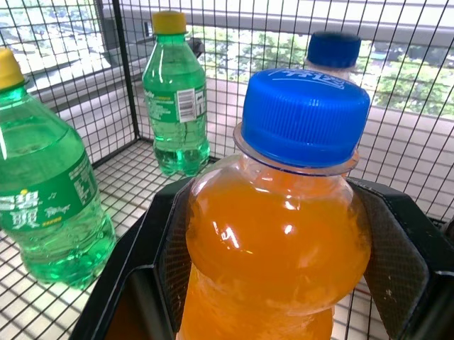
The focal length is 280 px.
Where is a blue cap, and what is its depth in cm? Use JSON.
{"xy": [305, 117], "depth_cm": 5.7}
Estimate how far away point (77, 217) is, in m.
0.19
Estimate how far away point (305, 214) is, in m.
0.07
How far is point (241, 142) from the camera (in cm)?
6.9
